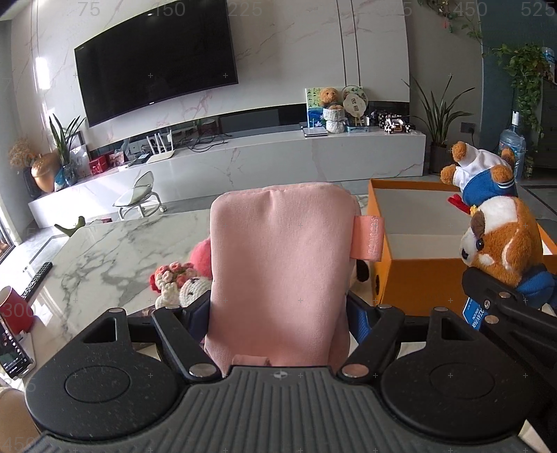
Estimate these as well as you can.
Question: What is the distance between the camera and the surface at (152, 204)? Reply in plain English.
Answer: It's 1.58 m away.

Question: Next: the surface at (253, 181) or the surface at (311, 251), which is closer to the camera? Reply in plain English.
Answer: The surface at (311, 251) is the nearer one.

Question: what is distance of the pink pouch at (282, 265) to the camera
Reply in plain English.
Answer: Roughly 0.12 m.

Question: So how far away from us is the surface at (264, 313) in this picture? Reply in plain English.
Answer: Roughly 0.12 m.

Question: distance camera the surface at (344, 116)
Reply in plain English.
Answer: Estimated at 1.49 m.

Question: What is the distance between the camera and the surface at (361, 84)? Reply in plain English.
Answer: Maybe 1.49 m.

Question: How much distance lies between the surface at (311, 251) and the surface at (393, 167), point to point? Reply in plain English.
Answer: Just about 1.69 m.

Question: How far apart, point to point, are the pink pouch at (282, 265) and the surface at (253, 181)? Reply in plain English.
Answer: It comes to 1.54 m.

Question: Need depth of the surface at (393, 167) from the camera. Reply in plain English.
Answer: 1.57 m from the camera.

